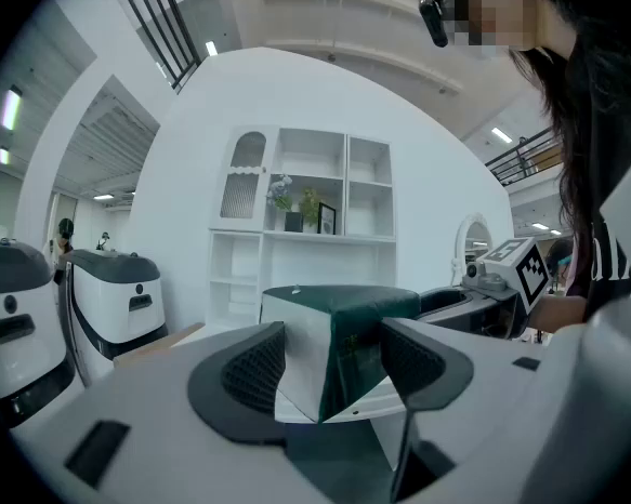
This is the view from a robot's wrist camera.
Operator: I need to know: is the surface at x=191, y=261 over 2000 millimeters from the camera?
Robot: no
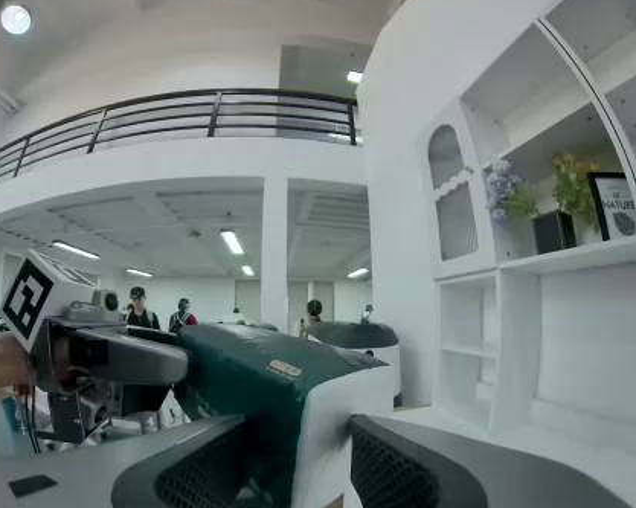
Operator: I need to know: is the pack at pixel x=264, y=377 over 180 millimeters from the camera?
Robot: no
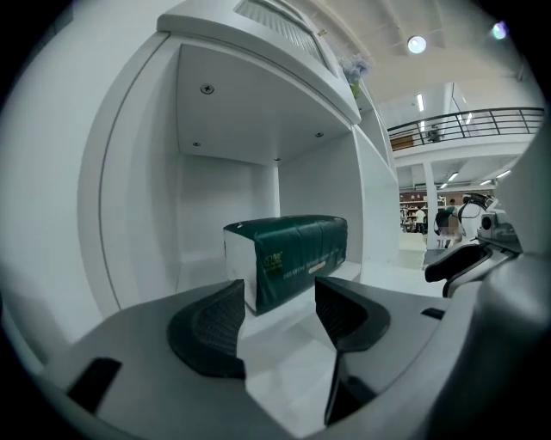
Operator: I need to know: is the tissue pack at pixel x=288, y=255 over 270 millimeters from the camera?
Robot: no
